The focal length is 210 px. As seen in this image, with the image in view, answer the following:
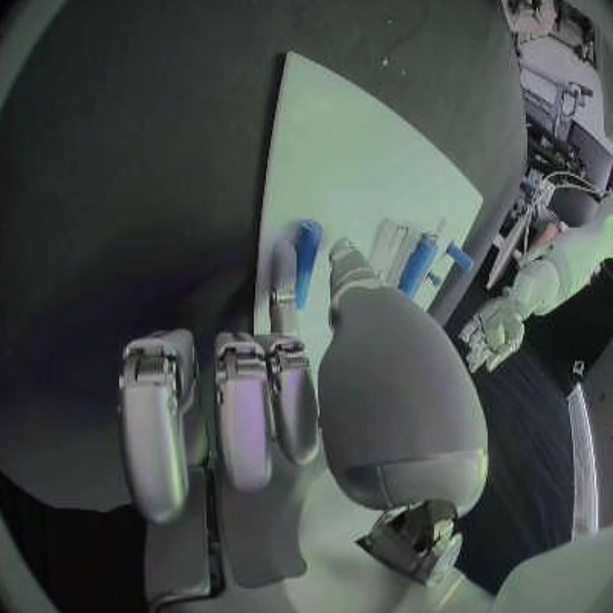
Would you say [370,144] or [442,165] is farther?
[442,165]

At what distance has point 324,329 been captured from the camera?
0.698ft

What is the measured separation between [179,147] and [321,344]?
19.0 cm

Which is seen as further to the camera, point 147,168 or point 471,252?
point 471,252

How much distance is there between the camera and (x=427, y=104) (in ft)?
0.39

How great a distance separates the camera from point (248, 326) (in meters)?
0.16

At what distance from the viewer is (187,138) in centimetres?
7.4

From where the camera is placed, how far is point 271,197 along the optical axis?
11.2 cm

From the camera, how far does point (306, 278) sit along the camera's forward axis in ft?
0.46

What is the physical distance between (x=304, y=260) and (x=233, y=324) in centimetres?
6.7

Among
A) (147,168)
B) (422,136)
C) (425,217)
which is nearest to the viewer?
(147,168)

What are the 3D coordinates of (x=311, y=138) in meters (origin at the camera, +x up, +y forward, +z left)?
(0.076, 0.102, -0.002)

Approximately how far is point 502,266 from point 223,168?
182.5 centimetres

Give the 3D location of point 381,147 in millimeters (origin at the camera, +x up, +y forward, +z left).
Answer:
(92, 126, -52)

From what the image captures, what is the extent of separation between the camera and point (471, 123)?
154 millimetres

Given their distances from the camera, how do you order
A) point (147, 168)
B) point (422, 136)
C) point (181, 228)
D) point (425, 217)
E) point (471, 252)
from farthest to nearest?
point (471, 252)
point (425, 217)
point (422, 136)
point (181, 228)
point (147, 168)

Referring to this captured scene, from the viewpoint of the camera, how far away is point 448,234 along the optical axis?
0.26 metres

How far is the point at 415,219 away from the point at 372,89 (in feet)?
0.41

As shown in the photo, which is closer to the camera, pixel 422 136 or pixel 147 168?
pixel 147 168

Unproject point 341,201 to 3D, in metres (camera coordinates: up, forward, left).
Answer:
(0.059, 0.137, -0.024)

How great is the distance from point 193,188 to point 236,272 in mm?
52

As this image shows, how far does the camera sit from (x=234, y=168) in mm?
95
